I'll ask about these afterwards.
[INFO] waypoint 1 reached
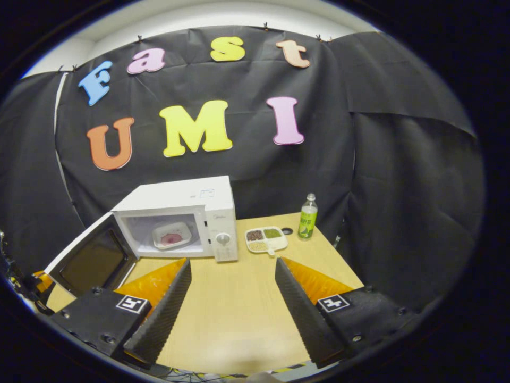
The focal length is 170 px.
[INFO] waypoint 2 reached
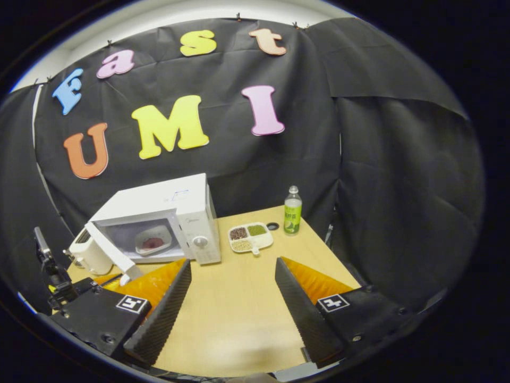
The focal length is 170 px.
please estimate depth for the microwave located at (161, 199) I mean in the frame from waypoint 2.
47.1 cm.
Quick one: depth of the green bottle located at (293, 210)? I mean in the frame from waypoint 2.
57.9 cm.
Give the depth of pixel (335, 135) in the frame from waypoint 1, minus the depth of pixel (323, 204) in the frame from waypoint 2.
-21.1 cm.
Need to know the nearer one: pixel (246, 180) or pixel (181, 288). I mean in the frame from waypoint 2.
Pixel (181, 288).
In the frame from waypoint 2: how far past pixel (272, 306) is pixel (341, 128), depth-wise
53.4 cm.
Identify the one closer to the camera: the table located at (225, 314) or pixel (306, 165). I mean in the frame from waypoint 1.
The table located at (225, 314).
